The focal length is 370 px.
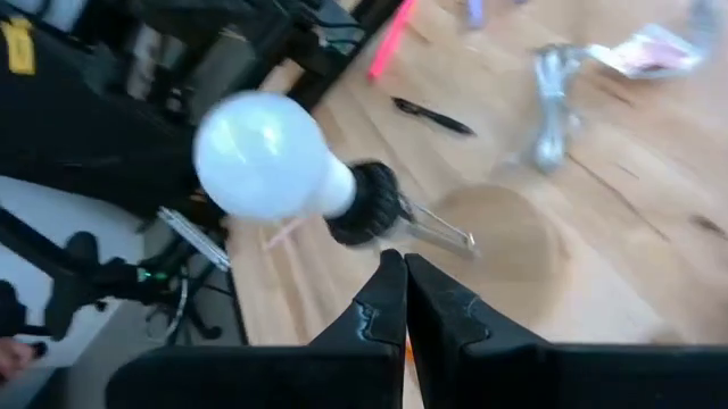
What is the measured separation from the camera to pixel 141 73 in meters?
0.256

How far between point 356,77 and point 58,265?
587mm

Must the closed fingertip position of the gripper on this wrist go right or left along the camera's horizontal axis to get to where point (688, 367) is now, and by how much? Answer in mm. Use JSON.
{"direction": "right", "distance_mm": 19}

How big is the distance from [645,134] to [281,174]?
0.314 meters

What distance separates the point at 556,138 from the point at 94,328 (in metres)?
2.429

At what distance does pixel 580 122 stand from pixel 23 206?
7.078 feet

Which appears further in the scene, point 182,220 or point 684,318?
point 182,220

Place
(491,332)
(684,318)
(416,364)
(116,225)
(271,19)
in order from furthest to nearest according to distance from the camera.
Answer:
(116,225) → (271,19) → (684,318) → (416,364) → (491,332)

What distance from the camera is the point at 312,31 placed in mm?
538

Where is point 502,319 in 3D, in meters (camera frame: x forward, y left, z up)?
(0.067, -0.024, -0.021)

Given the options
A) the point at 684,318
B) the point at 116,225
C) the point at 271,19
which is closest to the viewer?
the point at 684,318

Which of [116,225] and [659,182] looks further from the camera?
[116,225]

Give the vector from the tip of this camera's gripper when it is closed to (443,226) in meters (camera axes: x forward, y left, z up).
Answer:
(0.252, -0.061, -0.001)

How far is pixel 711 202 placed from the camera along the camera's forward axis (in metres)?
0.271

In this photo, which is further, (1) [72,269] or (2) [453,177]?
(1) [72,269]

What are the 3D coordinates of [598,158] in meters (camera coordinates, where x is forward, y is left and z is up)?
(0.324, -0.203, 0.042)

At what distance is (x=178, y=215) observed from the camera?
587 mm

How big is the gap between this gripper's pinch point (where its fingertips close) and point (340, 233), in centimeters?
10.0

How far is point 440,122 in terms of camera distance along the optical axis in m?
0.428

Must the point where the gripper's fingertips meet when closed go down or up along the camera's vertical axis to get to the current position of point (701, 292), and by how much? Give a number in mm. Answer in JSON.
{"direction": "down", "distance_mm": 43}

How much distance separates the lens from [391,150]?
0.468 meters

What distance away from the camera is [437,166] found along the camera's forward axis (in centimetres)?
42.2

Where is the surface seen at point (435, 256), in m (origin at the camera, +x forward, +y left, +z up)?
(0.363, -0.065, -0.049)

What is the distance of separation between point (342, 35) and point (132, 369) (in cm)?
57.4

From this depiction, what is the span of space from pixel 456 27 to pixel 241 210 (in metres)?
0.399

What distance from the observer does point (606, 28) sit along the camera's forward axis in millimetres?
341

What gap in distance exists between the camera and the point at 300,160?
0.151m
